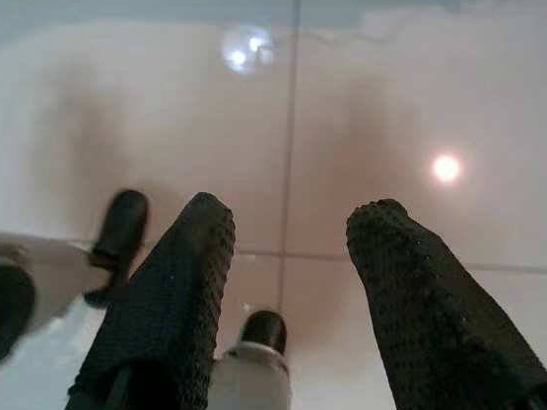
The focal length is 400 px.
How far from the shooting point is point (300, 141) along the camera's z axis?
65.9cm

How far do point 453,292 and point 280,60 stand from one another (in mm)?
659

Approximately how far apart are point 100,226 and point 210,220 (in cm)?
63.3

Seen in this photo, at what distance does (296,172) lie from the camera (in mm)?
654

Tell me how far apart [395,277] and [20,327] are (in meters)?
0.376

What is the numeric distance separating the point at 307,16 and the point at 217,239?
679 mm

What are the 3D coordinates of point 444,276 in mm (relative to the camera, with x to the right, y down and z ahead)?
(29, 12, 68)

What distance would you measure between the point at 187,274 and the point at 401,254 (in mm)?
40

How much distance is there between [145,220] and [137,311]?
2.044 ft

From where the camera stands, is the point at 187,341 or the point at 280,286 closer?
the point at 187,341

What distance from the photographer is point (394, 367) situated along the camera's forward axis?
0.080 meters

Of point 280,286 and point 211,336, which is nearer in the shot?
point 211,336

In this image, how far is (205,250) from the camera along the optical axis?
0.244 feet

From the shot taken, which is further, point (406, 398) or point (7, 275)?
point (7, 275)

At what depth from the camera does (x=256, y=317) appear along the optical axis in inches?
24.31

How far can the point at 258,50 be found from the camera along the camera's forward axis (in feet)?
2.208

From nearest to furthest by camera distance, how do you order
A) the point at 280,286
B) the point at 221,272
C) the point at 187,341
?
1. the point at 187,341
2. the point at 221,272
3. the point at 280,286

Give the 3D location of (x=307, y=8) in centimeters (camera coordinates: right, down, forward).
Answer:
(5.9, -34.0, 67.1)

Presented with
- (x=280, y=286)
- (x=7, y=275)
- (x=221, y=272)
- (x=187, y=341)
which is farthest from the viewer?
(x=280, y=286)

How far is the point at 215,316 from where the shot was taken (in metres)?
0.076

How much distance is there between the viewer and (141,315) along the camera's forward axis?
0.200 feet

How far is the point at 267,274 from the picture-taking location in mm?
643

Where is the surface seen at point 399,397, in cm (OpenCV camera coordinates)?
(2.4, 3.7, 7.8)
